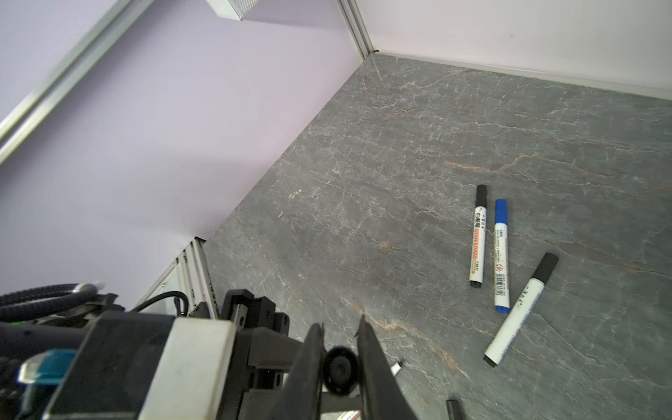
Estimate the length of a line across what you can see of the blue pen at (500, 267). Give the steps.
Real span ≈ 13.7 cm
Edges: (499, 199), (502, 312)
Span in the image = √((502 − 499)² + (312 − 199)²) = 113 px
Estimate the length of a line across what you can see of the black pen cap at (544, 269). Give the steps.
Real span ≈ 3.3 cm
Edges: (539, 280), (552, 254)
Span in the image = √((552 − 539)² + (280 − 254)²) = 29 px
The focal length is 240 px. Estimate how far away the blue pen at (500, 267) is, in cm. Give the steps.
Depth = focal length × real span / span in the image = 240 × 13.7 / 113 = 29.1 cm
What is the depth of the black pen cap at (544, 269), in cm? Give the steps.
Depth = focal length × real span / span in the image = 240 × 3.3 / 29 = 27.3 cm
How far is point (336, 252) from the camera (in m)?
0.430
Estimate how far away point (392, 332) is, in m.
0.326
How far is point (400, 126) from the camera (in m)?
0.492
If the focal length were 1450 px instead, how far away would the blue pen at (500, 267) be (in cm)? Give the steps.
Depth = focal length × real span / span in the image = 1450 × 13.7 / 113 = 175.8 cm
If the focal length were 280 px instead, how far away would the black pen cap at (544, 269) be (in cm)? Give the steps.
Depth = focal length × real span / span in the image = 280 × 3.3 / 29 = 31.9 cm
